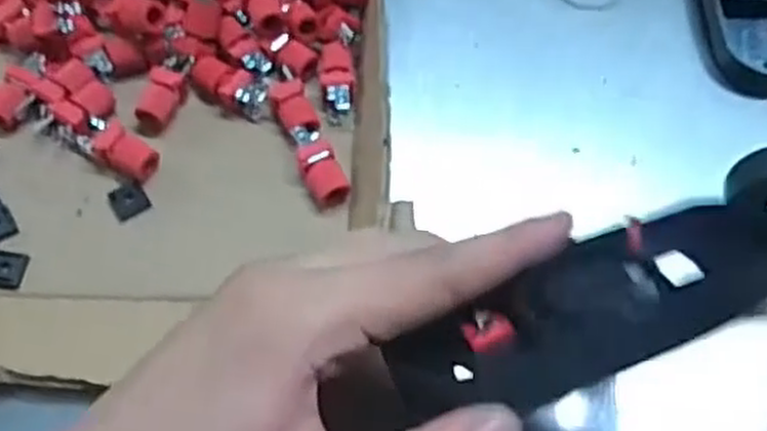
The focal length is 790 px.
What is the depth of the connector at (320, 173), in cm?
31.9
